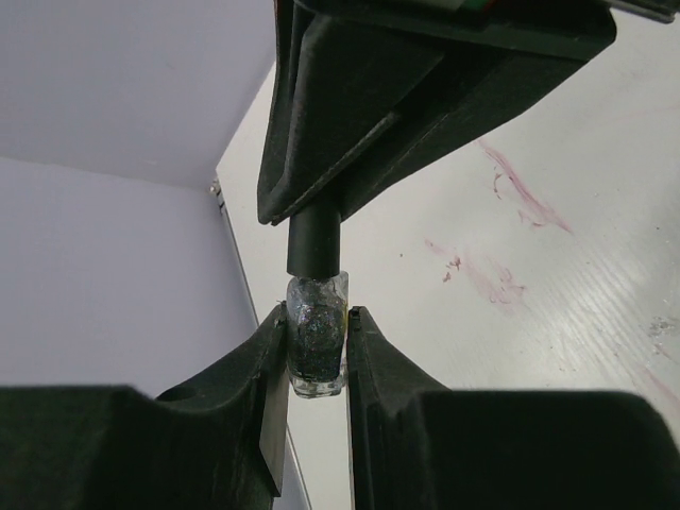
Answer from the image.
From this vantage point, how far off is the spot at x=461, y=210?
=> 35.4 cm
For this image, determine the depth of the spot at x=657, y=185.
=> 25.1 cm
What's the distance to the spot at x=403, y=172 from the camera position?
=> 10.5 cm
Looking at this photo, is the spot at x=188, y=388 farther from the camera than the spot at x=621, y=321?
=> no
Which would the camera see as farther away: the spot at x=299, y=278 or the spot at x=551, y=346?
=> the spot at x=551, y=346
how far is it the spot at x=299, y=278 to the spot at x=657, y=185
=> 24.7 cm
